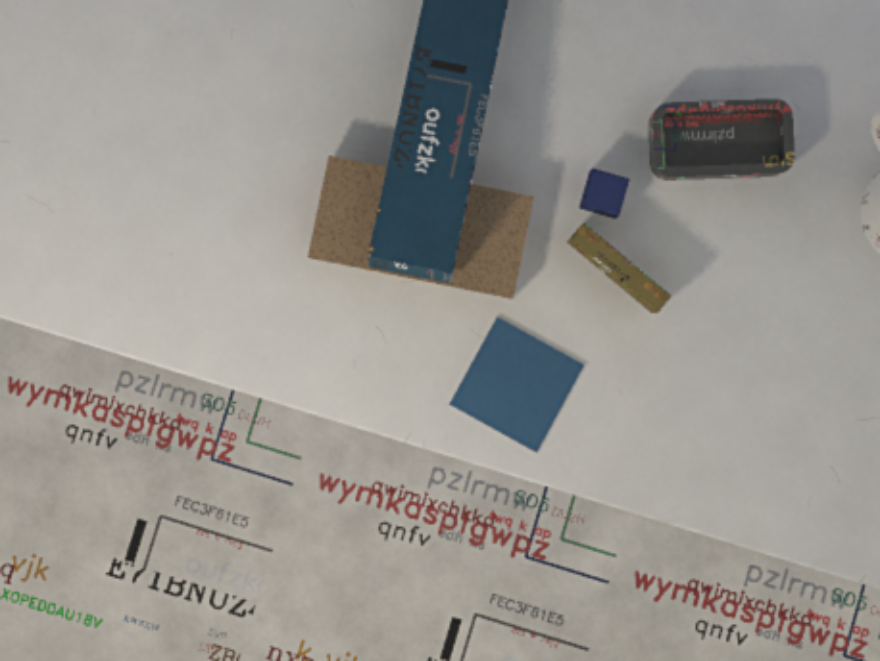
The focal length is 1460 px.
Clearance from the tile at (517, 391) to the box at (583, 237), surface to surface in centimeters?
Around 5.5 cm.
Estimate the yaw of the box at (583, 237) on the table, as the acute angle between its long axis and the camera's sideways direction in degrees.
Around 40 deg.
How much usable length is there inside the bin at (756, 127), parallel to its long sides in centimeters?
Around 7.9 cm.
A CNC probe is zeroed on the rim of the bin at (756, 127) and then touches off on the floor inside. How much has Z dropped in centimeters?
Around 1.6 cm.
